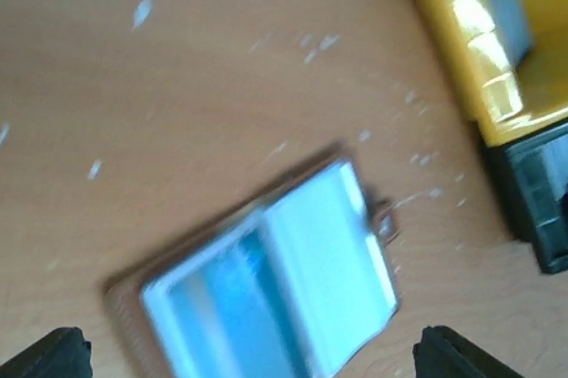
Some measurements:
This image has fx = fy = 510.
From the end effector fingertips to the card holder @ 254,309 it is 13.4 cm.
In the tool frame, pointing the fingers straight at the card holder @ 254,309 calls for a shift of 0.2 cm to the right and 7.8 cm down.
